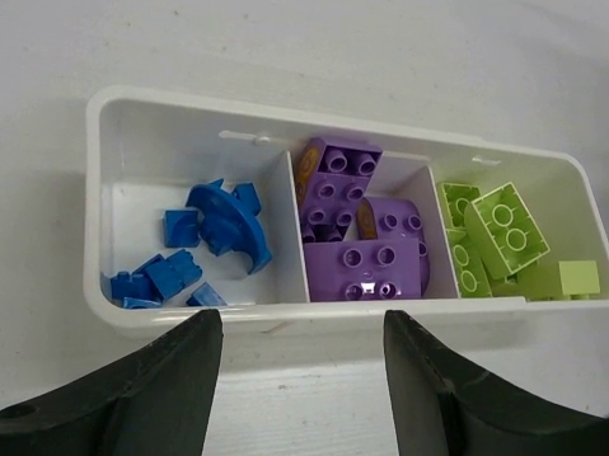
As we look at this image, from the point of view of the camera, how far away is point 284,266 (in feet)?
0.804

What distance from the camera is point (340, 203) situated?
254mm

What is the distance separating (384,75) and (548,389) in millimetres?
241

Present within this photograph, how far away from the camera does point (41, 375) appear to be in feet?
0.678

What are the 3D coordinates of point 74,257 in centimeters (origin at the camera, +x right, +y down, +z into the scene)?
(-10.5, 1.4, 23.1)

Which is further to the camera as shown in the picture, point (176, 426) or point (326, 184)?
point (326, 184)

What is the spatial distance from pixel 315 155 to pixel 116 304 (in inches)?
4.38

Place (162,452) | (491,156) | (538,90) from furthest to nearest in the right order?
(538,90)
(491,156)
(162,452)

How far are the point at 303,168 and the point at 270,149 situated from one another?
18mm

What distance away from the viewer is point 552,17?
48.8cm

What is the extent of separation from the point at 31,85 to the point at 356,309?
195 millimetres

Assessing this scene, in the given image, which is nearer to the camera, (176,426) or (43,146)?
(176,426)

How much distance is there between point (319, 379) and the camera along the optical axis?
0.251m

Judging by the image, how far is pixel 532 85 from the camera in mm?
429

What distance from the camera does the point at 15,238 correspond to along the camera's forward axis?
22.5 cm

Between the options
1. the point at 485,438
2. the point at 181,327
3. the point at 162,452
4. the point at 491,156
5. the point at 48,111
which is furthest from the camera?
the point at 491,156

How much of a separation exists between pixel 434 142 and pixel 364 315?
4.31 inches

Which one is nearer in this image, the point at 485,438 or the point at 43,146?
the point at 485,438

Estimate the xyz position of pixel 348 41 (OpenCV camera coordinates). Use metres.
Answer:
(0.032, -0.131, 0.358)

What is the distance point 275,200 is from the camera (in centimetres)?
25.7

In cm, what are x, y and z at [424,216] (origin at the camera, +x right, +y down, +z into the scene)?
(6.8, -0.6, 28.3)

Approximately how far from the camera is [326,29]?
0.354 metres

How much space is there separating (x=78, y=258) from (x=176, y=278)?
0.047 m
